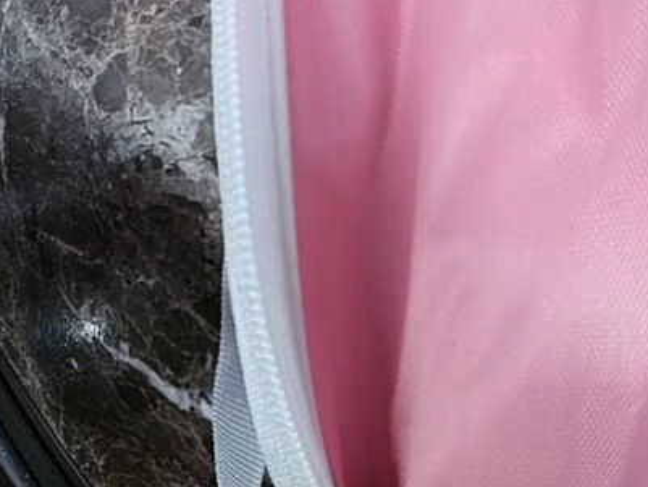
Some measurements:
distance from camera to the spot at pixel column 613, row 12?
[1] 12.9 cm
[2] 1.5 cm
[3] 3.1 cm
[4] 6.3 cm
4
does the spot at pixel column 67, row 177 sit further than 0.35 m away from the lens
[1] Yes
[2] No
2
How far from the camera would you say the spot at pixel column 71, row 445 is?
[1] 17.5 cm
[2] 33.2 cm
1
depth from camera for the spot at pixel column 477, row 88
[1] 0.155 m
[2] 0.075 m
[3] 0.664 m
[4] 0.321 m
2
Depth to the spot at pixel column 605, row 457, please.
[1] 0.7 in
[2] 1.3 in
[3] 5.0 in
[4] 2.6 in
4
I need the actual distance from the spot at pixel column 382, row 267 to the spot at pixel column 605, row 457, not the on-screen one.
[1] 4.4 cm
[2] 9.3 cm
1
